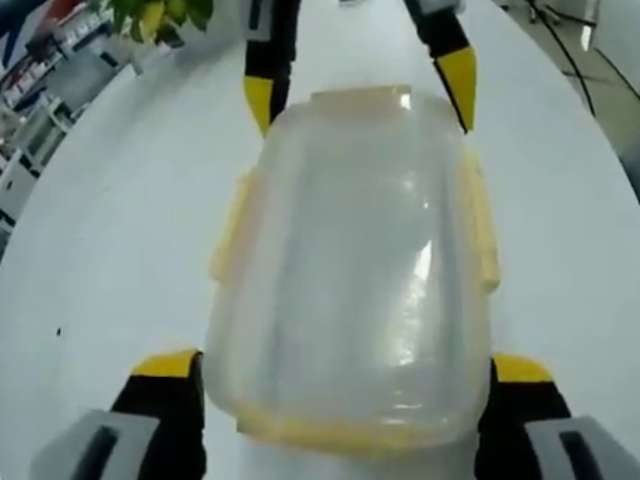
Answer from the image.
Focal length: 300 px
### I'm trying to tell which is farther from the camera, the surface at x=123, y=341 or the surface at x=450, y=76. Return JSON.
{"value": "surface at x=123, y=341"}

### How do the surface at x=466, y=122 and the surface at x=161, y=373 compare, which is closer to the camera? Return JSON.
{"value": "surface at x=161, y=373"}

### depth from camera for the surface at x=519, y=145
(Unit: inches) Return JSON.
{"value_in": 7.7}

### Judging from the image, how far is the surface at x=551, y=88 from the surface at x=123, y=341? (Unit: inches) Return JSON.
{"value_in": 19.6}

